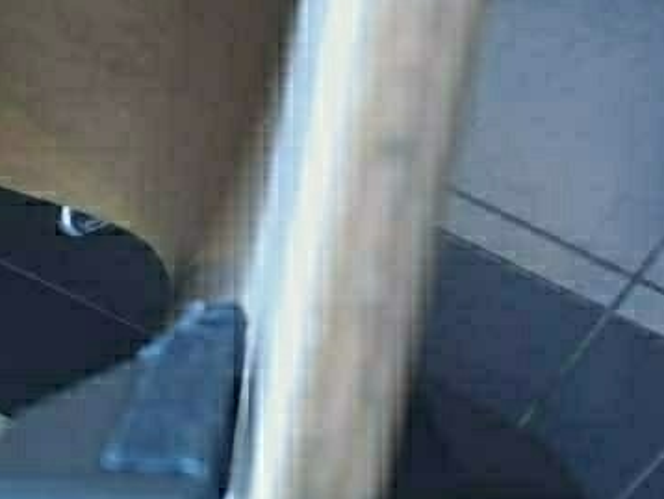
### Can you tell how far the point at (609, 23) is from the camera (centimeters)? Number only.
88.6

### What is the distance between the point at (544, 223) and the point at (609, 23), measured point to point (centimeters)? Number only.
18.4

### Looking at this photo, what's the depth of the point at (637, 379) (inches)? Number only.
42.2

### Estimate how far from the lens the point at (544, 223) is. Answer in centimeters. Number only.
99.8

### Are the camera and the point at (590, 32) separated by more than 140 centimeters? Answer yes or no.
No

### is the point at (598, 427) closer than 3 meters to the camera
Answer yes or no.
Yes

